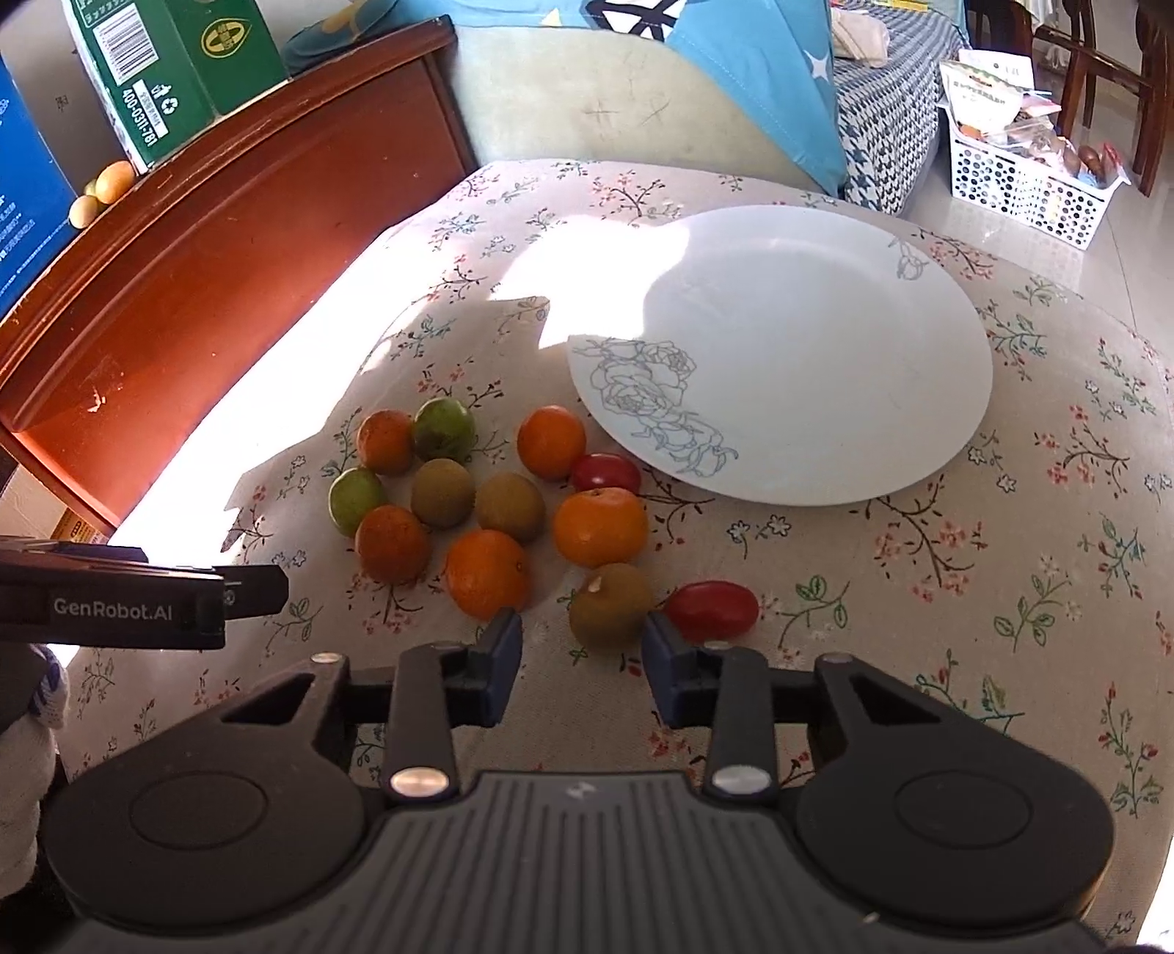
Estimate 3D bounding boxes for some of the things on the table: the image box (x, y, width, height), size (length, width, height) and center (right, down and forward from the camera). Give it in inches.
- small orange fruit: [444, 529, 87, 93], [1.1, 1.1, 1.0], [-1.3, 1.5, 7.6] in
- small orange fruit: [553, 487, 95, 82], [1.3, 1.0, 1.0], [0.2, 0.8, 7.7] in
- small orange fruit: [354, 504, 77, 82], [1.1, 1.0, 1.0], [-3.0, 1.2, 8.3] in
- small orange fruit: [517, 405, 69, 76], [1.0, 1.0, 0.9], [-0.5, -0.4, 8.8] in
- brown round fruit: [410, 458, 65, 71], [1.0, 1.0, 0.7], [-2.3, 0.3, 8.8] in
- white plate: [567, 206, 426, 300], [7.7, 7.7, 0.6], [3.7, -2.8, 9.4] in
- green round fruit: [412, 396, 64, 66], [1.1, 1.0, 0.9], [-2.4, -0.7, 9.5] in

